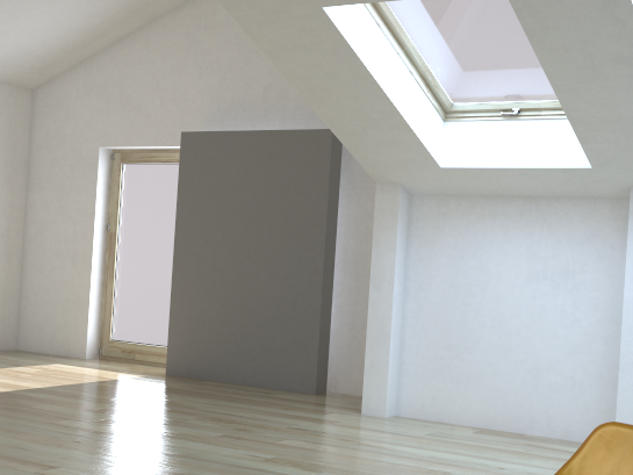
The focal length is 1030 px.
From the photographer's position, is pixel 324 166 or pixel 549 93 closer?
pixel 549 93

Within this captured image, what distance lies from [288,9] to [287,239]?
3.31 meters

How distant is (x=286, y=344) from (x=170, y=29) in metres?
3.40

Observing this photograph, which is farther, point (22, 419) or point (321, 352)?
point (321, 352)

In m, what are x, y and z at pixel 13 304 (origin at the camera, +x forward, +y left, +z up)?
(10.80, 3.20, -0.71)

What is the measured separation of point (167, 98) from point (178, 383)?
2.90 meters

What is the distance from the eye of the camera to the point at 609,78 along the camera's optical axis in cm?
565

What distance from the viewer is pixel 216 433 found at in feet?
20.6

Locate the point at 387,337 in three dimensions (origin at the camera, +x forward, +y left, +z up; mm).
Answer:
(7541, -518, -733)

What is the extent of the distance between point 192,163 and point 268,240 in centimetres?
112

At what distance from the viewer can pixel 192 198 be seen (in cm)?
940

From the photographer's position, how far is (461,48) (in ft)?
21.1

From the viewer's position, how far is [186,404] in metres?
7.50

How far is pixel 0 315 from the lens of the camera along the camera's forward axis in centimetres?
1065

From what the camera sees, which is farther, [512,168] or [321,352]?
[321,352]

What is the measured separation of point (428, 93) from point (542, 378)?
2.10m

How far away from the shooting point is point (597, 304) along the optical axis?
274 inches

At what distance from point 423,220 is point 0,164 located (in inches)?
199

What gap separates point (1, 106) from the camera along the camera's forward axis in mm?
10584

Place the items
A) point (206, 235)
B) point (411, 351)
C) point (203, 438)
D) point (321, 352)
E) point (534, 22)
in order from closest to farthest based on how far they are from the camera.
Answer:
point (534, 22), point (203, 438), point (411, 351), point (321, 352), point (206, 235)

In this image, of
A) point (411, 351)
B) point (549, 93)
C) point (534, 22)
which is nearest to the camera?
point (534, 22)

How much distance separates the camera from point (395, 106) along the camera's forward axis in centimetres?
652

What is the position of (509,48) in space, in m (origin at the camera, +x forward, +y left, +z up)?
(6.31, -1.17, 1.15)
